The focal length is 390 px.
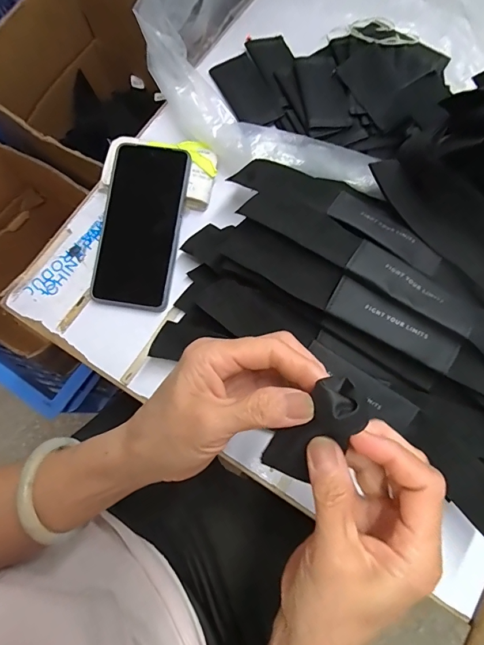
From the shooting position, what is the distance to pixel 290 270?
0.330m

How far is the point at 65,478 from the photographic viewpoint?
0.247 meters

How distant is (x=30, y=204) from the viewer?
0.989 metres

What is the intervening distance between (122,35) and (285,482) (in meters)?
1.139

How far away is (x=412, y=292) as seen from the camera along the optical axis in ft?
1.009

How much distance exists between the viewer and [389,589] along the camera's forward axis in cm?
18.7

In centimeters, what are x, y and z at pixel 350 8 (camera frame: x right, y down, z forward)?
(13.8, -39.8, 50.0)

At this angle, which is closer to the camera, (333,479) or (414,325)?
(333,479)

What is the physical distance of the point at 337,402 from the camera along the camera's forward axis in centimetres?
19.1

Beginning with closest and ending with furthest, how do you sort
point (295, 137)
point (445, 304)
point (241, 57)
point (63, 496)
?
1. point (63, 496)
2. point (445, 304)
3. point (295, 137)
4. point (241, 57)

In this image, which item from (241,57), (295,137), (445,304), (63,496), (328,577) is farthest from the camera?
(241,57)

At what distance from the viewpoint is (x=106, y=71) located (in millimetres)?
1033

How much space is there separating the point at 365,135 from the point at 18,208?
875mm

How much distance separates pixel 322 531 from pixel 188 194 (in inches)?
13.11

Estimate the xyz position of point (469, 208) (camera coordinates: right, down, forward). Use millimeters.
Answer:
(194, -97, 335)

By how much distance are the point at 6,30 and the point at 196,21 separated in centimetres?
65.3

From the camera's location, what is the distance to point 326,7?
49.9 cm

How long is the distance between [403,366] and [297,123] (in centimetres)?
28.9

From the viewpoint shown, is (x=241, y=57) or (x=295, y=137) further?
(x=241, y=57)

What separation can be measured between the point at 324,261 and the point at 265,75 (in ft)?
0.900

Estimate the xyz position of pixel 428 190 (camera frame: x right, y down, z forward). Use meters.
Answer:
(0.162, -0.115, 0.341)

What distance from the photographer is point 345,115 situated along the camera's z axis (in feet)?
1.413

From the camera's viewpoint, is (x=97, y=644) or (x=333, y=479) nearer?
(x=333, y=479)
